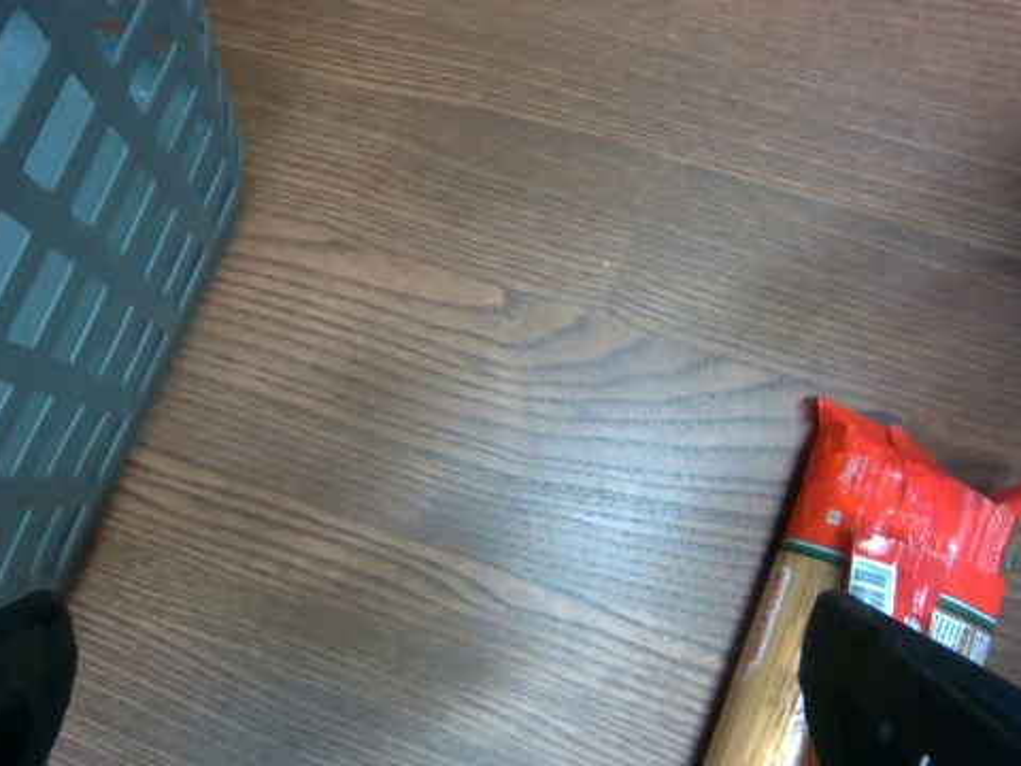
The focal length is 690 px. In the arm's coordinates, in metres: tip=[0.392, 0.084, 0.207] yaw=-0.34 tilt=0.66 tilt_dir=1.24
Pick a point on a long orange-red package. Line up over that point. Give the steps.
Long orange-red package: pixel (881, 498)
Going straight down, the gripper lands at: (428, 563)
Offset right in the image: about 0.180 m
Offset up in the image: about 0.028 m
Image right, in the arm's axes = (cos(yaw), sin(yaw)) = (cos(-0.34), sin(-0.34)) = (0.943, -0.333)
Image up, in the arm's axes = (-sin(yaw), cos(yaw)) = (0.333, 0.943)
Move = offset right * image right + offset up * image up = 0.180 * (0.943, -0.333) + 0.028 * (0.333, 0.943) = (0.179, -0.034) m
Target = tip + move = (0.392, 0.084) + (0.179, -0.034) = (0.571, 0.050) m
Distance to move = sqrt(0.179^2 + (-0.034)^2) = 0.182 m
Lined up to begin with (within 0.02 m)? 0.182 >= 0.02, so no
